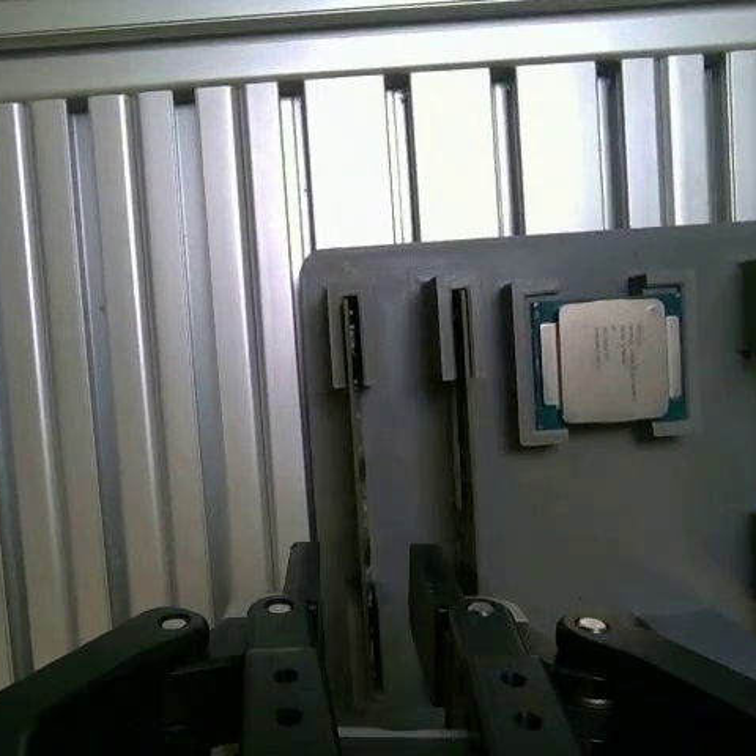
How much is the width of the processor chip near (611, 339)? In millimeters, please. 38 mm
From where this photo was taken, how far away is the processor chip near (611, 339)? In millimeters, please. 213 mm
